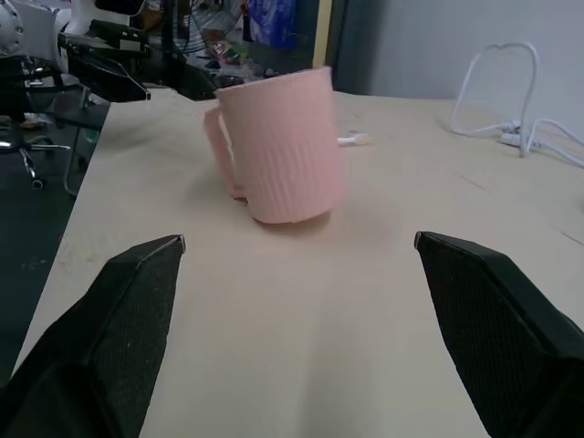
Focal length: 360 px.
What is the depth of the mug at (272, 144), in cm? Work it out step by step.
Actual size ≈ 9.6 cm
Edges: (264, 81), (284, 222)
Apparent size = √((284 - 264)² + (222 - 81)²) = 142 px
Depth = focal length · actual size / apparent size = 360 · 9.6 / 142 = 24.3 cm
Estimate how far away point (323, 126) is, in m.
0.241
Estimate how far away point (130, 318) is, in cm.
6.7
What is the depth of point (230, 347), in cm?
17.4
